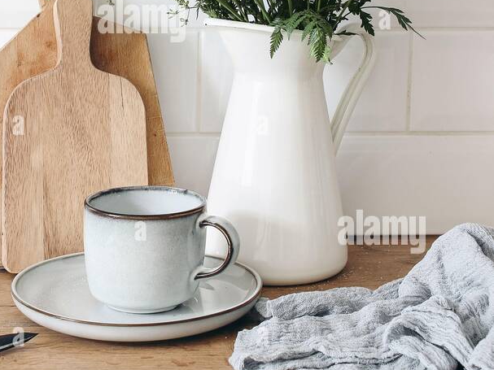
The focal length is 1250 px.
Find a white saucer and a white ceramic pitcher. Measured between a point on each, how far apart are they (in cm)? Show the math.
White saucer: pixel (100, 322), depth: about 98.7 cm
White ceramic pitcher: pixel (282, 154), depth: about 111.6 cm
Offset across the image: about 19.9 cm
Depth offset = 111.6 - 98.7 = 12.9 cm
Distance = sqrt(offset across the image^2 + depth offset^2) = sqrt(19.9^2 + 12.9^2) = 23.7 cm
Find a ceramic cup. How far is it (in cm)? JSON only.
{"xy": [149, 246], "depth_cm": 99.3}
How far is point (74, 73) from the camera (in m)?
1.199
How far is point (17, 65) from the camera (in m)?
1.219
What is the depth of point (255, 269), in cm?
111.9
